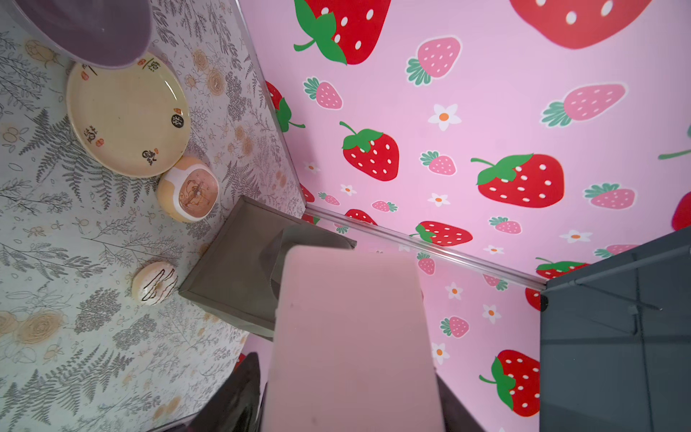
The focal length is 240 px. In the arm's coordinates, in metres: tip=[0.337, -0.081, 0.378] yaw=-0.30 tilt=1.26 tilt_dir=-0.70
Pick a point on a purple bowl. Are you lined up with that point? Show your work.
Purple bowl: at (86, 30)
Where the gripper would land, going straight down: left of the image
Offset right in the image ≈ 0.193 m
Offset up in the image ≈ 0.041 m
Image right, in the arm's axes = (cos(yaw), sin(yaw)) = (cos(-0.30), sin(-0.30)) = (0.955, -0.296)
Image up, in the arm's axes = (-sin(yaw), cos(yaw)) = (0.296, 0.955)
Move = offset right × image right + offset up × image up = 0.193 × (0.955, -0.296) + 0.041 × (0.296, 0.955) = (0.196, -0.018) m
Target = tip + move = (0.337, -0.081) + (0.196, -0.018) = (0.533, -0.099) m
Distance to move = √(0.196² + (-0.018)²) = 0.197 m
Lined up (within 0.02 m)? 0.197 ≥ 0.02, so no
